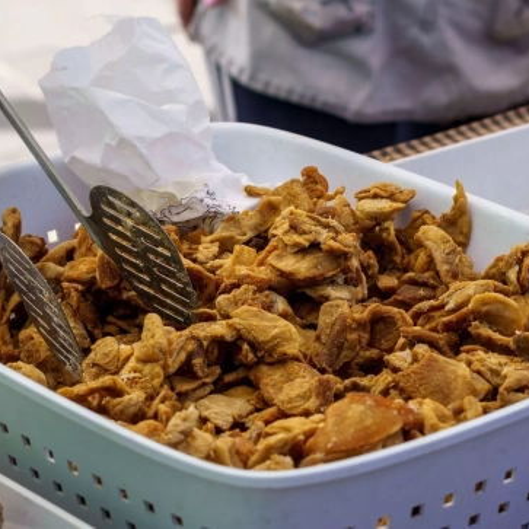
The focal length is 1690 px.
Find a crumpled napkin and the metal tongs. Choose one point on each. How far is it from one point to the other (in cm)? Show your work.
Crumpled napkin: at (142, 126), depth: about 107.0 cm
Metal tongs: at (99, 223), depth: about 98.5 cm
Gap across the image: about 6.6 cm
Depth gap = 107.0 - 98.5 = 8.5 cm
Total distance = sqrt(gap across the image^2 + depth gap^2) = sqrt(6.6^2 + 8.5^2) = 10.8 cm
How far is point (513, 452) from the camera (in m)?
0.84
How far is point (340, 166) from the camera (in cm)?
112.5
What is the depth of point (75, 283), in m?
1.00
